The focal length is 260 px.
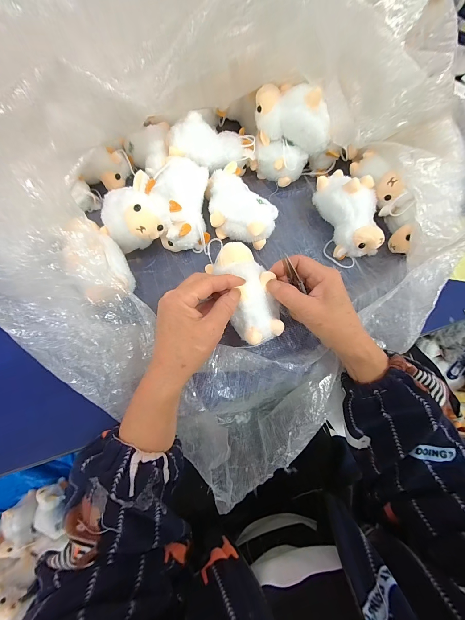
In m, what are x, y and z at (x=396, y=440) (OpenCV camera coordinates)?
(0.162, 0.129, 0.258)

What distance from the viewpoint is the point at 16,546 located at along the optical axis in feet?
1.830

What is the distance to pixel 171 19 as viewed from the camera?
265mm

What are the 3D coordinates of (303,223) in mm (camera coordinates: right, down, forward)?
(108, -132, 393)

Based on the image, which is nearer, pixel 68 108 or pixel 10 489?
pixel 68 108

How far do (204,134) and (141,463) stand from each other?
397 mm

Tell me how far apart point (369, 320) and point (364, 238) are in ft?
0.341

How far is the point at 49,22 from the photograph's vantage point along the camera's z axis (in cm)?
21.1

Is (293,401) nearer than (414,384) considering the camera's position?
No

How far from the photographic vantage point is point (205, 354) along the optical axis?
23.6 cm

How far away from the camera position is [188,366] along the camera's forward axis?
0.230 m

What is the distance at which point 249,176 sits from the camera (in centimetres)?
42.8

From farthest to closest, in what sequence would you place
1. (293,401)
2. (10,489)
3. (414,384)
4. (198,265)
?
(10,489), (198,265), (293,401), (414,384)

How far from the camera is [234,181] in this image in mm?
354

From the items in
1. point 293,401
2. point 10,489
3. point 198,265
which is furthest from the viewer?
point 10,489

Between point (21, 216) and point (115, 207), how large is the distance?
8.9cm

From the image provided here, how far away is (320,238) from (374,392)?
0.226 m

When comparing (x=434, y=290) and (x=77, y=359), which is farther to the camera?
(x=434, y=290)

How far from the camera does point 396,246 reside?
13.79 inches

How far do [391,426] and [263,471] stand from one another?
13.7 centimetres

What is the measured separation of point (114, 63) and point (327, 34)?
0.724 feet

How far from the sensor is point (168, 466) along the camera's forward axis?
0.236 meters

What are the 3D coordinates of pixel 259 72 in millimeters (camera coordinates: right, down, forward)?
(35, -313, 342)
